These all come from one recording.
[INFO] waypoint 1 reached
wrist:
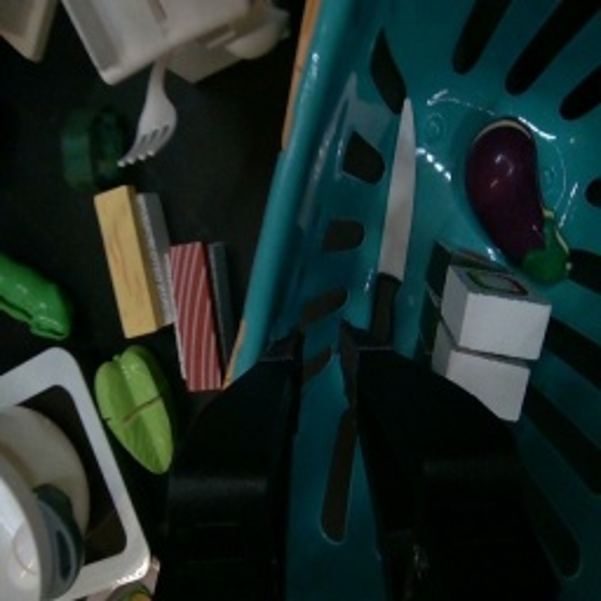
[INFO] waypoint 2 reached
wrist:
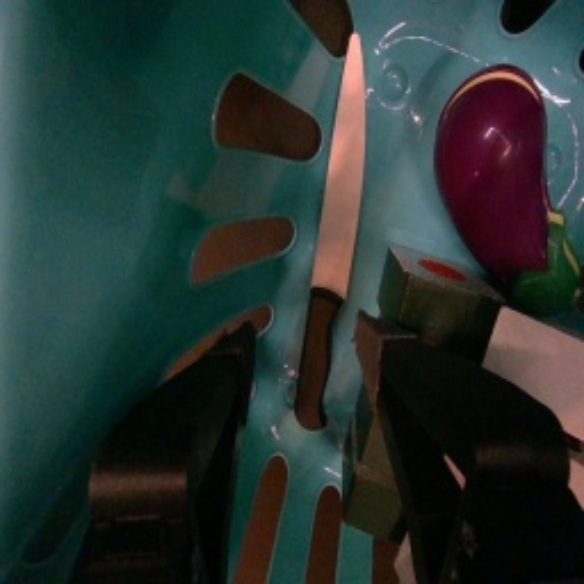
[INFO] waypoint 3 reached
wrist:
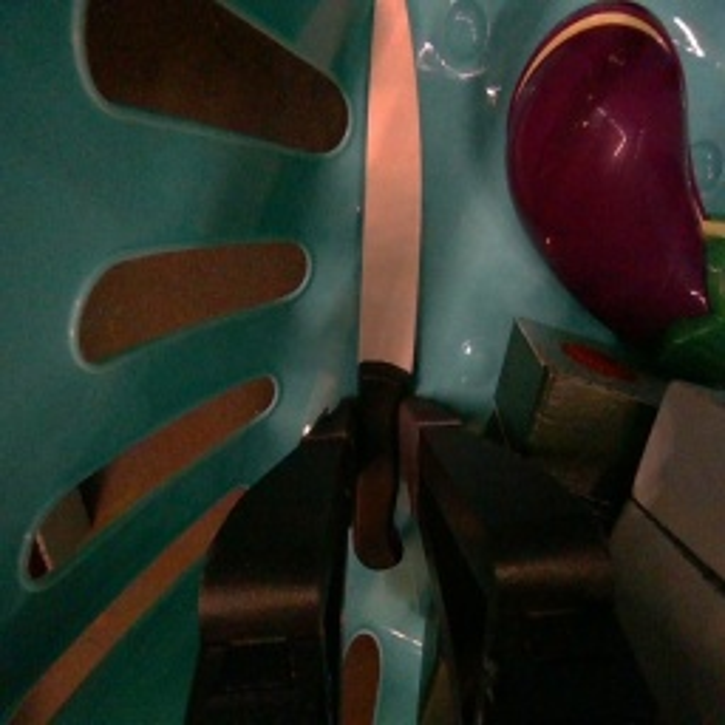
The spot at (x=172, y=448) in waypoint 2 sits 3 inches from the camera.
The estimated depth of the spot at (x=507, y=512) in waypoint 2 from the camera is 3 inches.
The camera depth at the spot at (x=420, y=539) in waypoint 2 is 4 inches.
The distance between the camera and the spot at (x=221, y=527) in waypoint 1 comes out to 3 inches.
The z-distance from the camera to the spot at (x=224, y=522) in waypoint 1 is 3 inches.
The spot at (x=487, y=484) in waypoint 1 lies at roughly 3 inches from the camera.
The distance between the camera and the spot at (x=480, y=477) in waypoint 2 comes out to 3 inches.
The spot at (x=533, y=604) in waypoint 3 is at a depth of 3 inches.
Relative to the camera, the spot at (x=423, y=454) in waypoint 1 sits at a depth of 3 inches.
